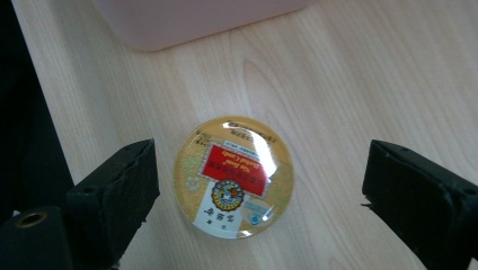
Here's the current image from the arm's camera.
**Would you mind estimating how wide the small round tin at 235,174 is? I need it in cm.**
Looks like 6.8 centimeters.

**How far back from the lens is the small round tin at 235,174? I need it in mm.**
I'd say 140 millimeters.

